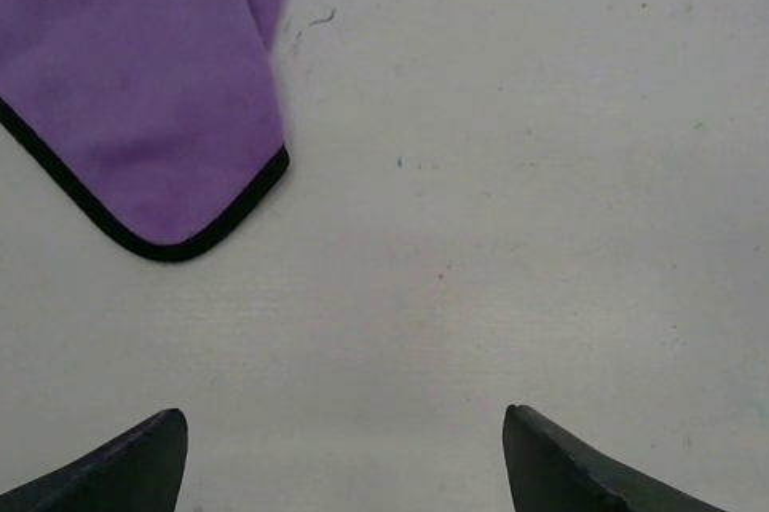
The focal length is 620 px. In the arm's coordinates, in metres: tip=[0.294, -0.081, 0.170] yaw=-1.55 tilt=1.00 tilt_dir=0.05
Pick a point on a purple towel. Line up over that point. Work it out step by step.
Purple towel: at (112, 45)
Spot straight below the gripper: (368, 414)
Error right in the picture ≈ -0.137 m
Error up in the picture ≈ 0.191 m
Picture right, in the arm's axes = (cos(yaw), sin(yaw)) = (cos(-1.55), sin(-1.55)) = (0.021, -1.000)
Picture up, in the arm's axes = (-sin(yaw), cos(yaw)) = (1.000, 0.021)
Move = error right · picture right + error up · picture up = -0.137 · (0.021, -1.000) + 0.191 · (1.000, 0.021) = (0.188, 0.141) m
Goal = tip + move = (0.294, -0.081) + (0.188, 0.141) = (0.482, 0.060) m
Length of the move = √(0.188² + 0.141²) = 0.235 m
Lined up to begin with (within 0.02 m)? 0.235 ≥ 0.02, so no
